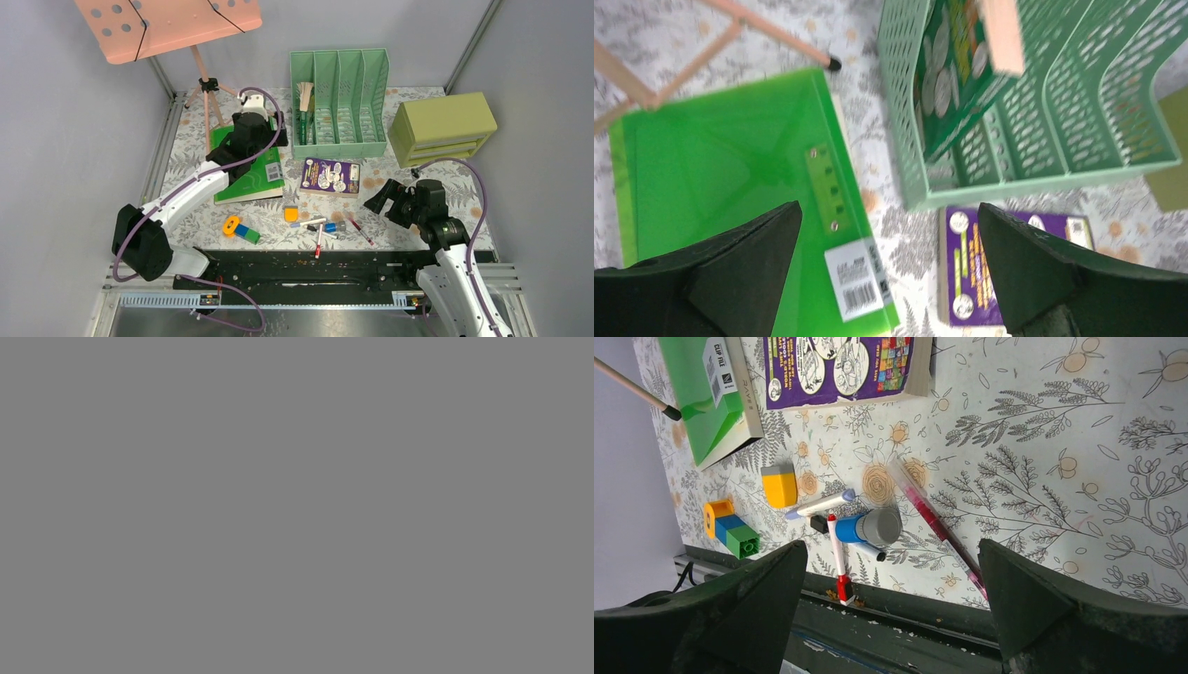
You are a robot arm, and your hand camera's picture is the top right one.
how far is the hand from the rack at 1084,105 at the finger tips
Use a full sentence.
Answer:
The rack at 1084,105 is located 36.0 centimeters from the end effector's fingertips.
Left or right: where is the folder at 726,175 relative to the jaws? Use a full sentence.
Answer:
The side of the gripper that the folder at 726,175 is on is the left.
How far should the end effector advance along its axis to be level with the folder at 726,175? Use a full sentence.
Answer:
For the fingertips to be even with the folder at 726,175, the arm must advance 13.0 centimeters.
